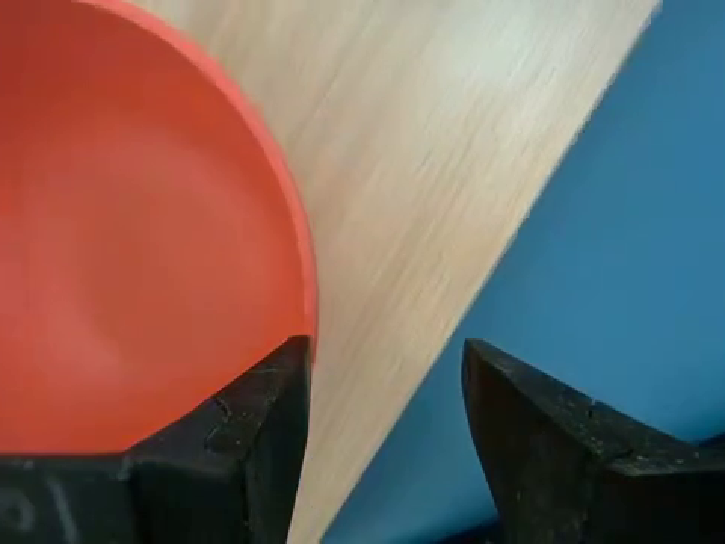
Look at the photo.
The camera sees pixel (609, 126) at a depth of 19.1 centimeters.
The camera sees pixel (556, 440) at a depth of 6.7 centimeters.
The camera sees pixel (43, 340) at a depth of 15.6 centimeters.
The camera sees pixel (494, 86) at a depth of 16.3 centimeters.
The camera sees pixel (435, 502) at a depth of 21.9 centimeters.
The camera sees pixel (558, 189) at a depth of 19.6 centimeters.
